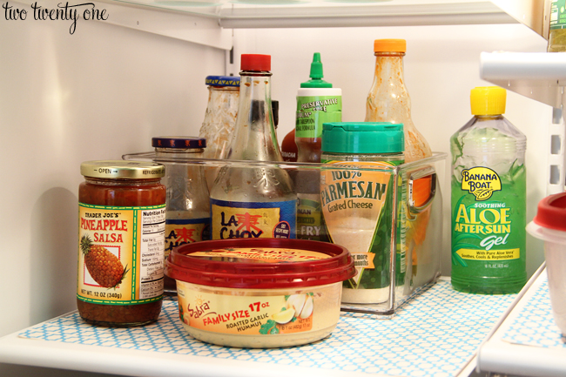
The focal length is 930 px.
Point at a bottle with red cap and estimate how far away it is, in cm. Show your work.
Pixel: (253, 183)
Opposite edges: (252, 237), (255, 54)
Span in the image = sqrt((255 - 252)**2 + (237 - 54)**2) = 183 px
Actual span ~ 16.2 cm
Distance = focal length * actual span / span in the image = 930 * 16.2 / 183 = 82.3 cm
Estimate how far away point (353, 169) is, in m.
0.786
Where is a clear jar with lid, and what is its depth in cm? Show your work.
Pixel: (364, 202)
Opposite edges: (357, 122), (373, 303)
Span in the image = sqrt((373 - 357)**2 + (303 - 122)**2) = 182 px
Actual span ~ 15.5 cm
Distance = focal length * actual span / span in the image = 930 * 15.5 / 182 = 79.2 cm
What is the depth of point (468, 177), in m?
0.869
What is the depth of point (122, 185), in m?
0.743
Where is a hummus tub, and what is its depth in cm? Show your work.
Pixel: (259, 291)
Opposite edges: (178, 291), (340, 289)
Span in the image = sqrt((340 - 178)**2 + (291 - 289)**2) = 162 px
Actual span ~ 12.4 cm
Distance = focal length * actual span / span in the image = 930 * 12.4 / 162 = 71.2 cm
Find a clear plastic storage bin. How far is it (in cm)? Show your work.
Pixel: (387, 231)
Opposite edges: (125, 155), (439, 257)
Span in the image = sqrt((439 - 125)**2 + (257 - 155)**2) = 330 px
Actual span ~ 28.8 cm
Distance = focal length * actual span / span in the image = 930 * 28.8 / 330 = 81.2 cm
